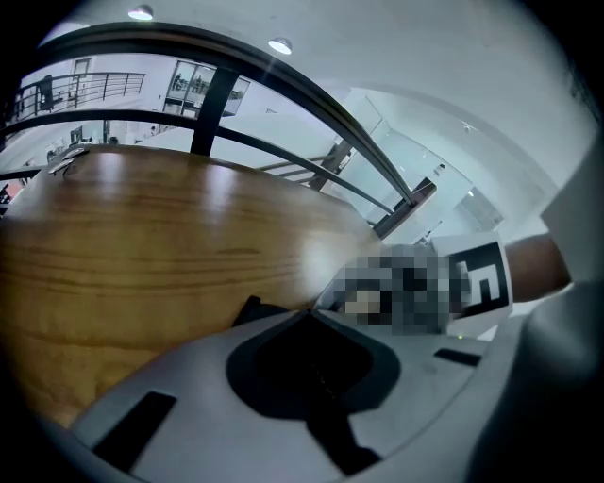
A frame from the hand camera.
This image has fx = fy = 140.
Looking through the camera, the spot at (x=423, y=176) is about 245.0 cm away.
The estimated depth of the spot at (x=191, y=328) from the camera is 9.3 cm.
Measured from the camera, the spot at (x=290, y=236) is 25.2 cm away.
